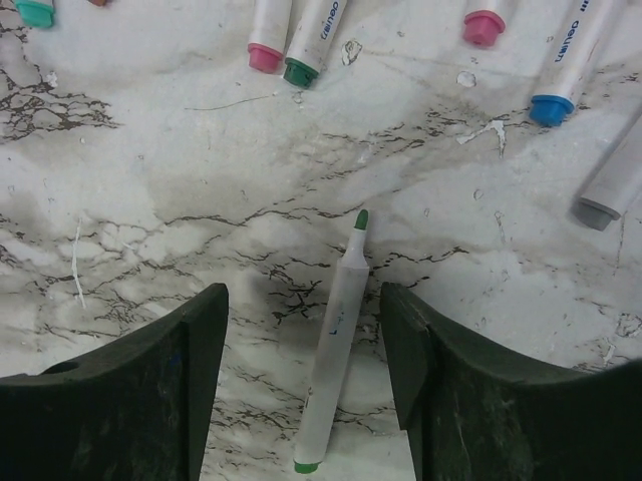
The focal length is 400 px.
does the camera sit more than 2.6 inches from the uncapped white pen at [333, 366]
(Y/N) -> Y
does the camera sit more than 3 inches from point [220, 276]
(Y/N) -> Y
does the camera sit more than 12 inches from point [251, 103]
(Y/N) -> N
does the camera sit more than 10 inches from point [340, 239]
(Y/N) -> N
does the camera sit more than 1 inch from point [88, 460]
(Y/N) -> Y
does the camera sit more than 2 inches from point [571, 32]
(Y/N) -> Y
